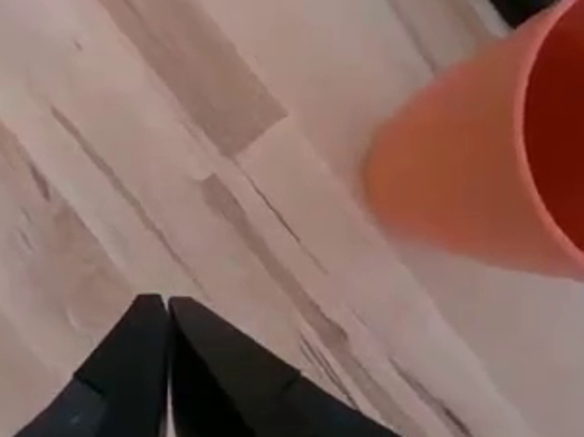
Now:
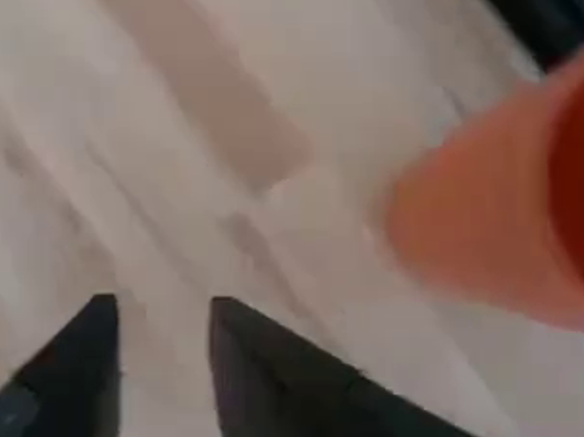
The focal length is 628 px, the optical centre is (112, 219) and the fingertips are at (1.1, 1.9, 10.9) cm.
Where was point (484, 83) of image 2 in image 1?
[457, 38]
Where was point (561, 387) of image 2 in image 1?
[531, 340]
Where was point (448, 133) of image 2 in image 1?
[419, 88]
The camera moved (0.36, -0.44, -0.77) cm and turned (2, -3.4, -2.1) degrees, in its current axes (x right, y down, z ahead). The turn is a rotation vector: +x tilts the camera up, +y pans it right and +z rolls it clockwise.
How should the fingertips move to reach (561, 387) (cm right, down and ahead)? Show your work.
Match in image 1: (531, 340)
Lens distortion: small
Corrected for the turn = (531, 340) rotated by (-2, 3.4, 2.1) degrees = (585, 385)
Disparity in x = 585 - 561 = 24 px
Pixels from centre = 585 - 112 = 473 px
Depth = (focal length × move right - pixels from centre × move ahead) / disparity = (628 × 0.36 - 473 × (-0.77)) / 24 = (226.08 - (-364.21)) / 24 = 590.29 / 24 = 24.6 cm
Right of the camera ≈ 17.9 cm
Down from the camera ≈ 6.7 cm
From the fingertips = (right, down, depth) - fingertips = (17.9, 6.7, 24.6) - (1.1, 1.9, 10.9) = (16.8, 4.8, 13.7) cm
Between the fingers? no
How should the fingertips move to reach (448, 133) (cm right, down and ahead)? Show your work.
Match in image 1: (419, 88)
Lens distortion: small
Corrected for the turn = (419, 88) rotated by (-2, 3.4, 2.1) degrees = (469, 119)
Disparity in x = 469 - 448 = 21 px
Pixels from centre = 469 - 112 = 357 px
Depth = (focal length × move right - pixels from centre × move ahead) / disparity = (628 × 0.36 - 357 × (-0.77)) / 21 = (226.08 - (-274.89)) / 21 = 500.97 / 21 = 23.9 cm
Right of the camera = (x - centre x) × depth / focal length = (448 - 112) × 23.9 / 628 = 12.8 cm
Down from the camera = (y - centre y) × depth / focal length = (133 - 219) × 23.9 / 628 = -3.3 cm
From the fingertips = (right, down, depth) - fingertips = (12.8, -3.3, 23.9) - (1.1, 1.9, 10.9) = (11.7, -5.2, 13.0) cm
Between the fingers? no
